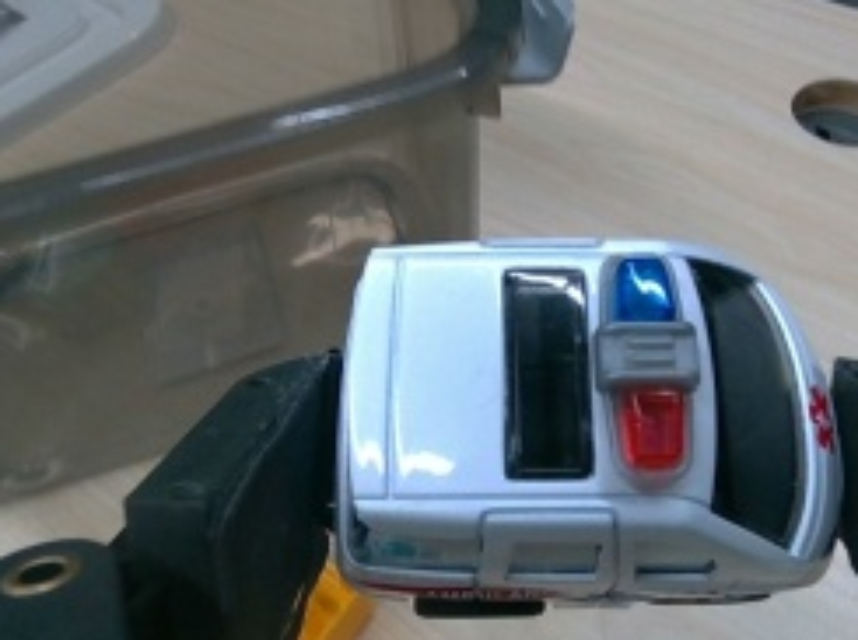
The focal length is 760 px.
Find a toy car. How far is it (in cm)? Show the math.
Pixel: (590, 442)
Endpoints: (341, 423), (831, 423)
Size in pixels = 831 - 341 = 490 px
Actual size ~ 5.5 cm
Distance = focal length * actual size / size in pixels = 760 * 5.5 / 490 = 8.5 cm
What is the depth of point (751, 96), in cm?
36.2
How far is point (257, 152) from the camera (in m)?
0.16
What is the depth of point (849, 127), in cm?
36.4
